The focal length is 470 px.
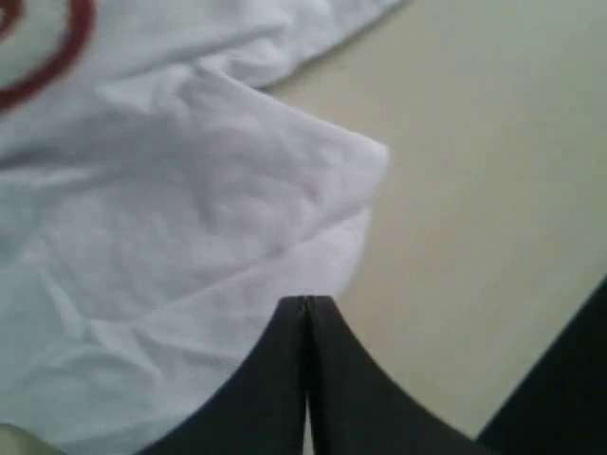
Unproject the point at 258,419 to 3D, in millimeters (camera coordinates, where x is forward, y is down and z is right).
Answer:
(66, 30, -6)

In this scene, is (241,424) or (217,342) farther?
(217,342)

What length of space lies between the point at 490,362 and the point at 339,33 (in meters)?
0.193

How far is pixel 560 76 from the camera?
0.834ft

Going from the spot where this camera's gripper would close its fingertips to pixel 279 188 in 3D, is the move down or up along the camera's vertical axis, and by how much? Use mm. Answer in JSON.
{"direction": "up", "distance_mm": 41}

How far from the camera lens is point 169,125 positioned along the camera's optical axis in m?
0.231

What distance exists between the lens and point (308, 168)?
240 millimetres

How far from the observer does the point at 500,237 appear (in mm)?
252

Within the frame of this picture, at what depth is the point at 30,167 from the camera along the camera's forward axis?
0.738 feet

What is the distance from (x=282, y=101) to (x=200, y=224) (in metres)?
0.075

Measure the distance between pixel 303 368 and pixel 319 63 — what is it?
0.185m

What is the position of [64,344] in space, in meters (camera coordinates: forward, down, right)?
(0.226, 0.066, -0.113)

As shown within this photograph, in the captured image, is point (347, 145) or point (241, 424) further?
point (347, 145)

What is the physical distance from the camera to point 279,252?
24.0cm

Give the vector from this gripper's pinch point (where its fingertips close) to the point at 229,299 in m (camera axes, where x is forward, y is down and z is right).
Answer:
(0.118, 0.015, -0.039)

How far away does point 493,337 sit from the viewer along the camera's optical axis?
10.00 inches

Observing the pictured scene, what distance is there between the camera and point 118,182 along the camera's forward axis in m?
0.229

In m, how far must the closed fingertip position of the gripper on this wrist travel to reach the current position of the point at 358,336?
0.134

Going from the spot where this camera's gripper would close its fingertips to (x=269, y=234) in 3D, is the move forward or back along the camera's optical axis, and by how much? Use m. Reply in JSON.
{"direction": "forward", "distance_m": 0.119}

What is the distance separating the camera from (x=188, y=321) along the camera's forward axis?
0.235 meters

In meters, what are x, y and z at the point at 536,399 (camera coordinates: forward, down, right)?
(0.258, 0.106, 0.128)

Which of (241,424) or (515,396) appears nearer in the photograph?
(241,424)

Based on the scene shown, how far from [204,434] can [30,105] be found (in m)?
0.215

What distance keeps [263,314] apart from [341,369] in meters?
0.162

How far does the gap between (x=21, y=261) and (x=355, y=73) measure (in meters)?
0.188
